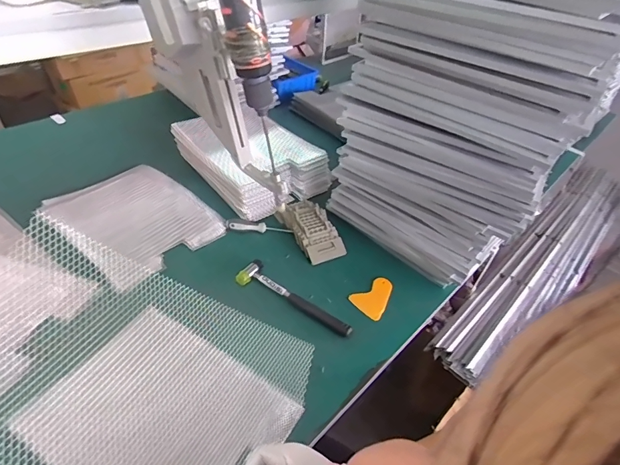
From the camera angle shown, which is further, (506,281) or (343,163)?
(506,281)

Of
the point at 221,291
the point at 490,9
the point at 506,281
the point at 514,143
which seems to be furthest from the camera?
the point at 506,281

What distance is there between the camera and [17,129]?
1135mm

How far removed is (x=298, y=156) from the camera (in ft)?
3.317

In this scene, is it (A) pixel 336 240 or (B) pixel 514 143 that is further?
(A) pixel 336 240

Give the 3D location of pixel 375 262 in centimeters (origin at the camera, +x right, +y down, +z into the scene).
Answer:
(14.0, 6.4, 84.0)

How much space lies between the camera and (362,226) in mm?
861

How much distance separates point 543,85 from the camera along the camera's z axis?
490 mm

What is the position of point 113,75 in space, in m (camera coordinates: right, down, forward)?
(-1.127, -0.901, 2.243)

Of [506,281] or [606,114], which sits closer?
[506,281]

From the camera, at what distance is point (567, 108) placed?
0.497m

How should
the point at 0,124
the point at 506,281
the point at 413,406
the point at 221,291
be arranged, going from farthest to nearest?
1. the point at 0,124
2. the point at 413,406
3. the point at 506,281
4. the point at 221,291

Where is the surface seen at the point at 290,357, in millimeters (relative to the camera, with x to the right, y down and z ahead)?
(-24, 151, 471)

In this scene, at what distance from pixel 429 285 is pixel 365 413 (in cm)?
68.9

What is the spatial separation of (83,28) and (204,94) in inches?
7.77

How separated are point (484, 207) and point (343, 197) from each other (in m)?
0.314

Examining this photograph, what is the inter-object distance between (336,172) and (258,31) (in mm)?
508

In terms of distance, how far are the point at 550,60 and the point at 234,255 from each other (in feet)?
2.019

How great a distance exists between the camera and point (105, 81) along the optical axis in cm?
226.1

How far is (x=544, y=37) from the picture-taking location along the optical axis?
46.6 cm

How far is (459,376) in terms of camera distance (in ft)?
2.703

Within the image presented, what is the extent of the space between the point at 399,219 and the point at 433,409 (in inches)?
30.18

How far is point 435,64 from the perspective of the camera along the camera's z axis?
0.556 meters
